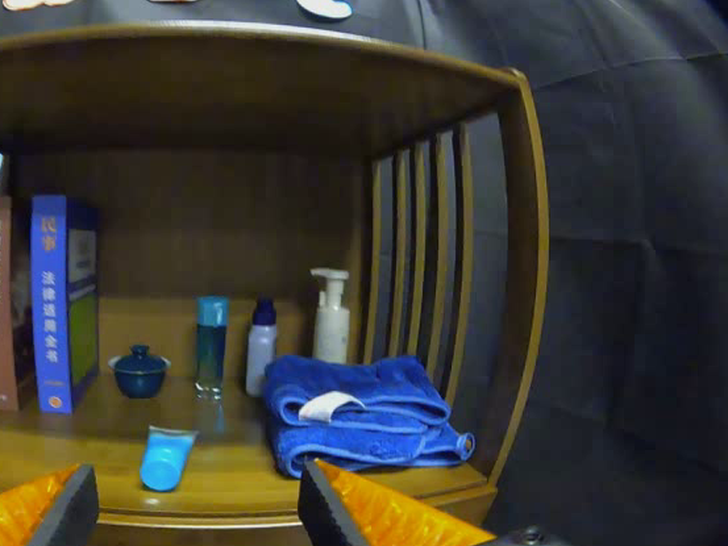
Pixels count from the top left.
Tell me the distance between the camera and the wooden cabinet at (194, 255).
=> Approximately 56.1 cm.
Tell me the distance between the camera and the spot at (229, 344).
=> Approximately 58.1 cm.
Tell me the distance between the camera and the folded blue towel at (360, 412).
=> Approximately 35.6 cm.
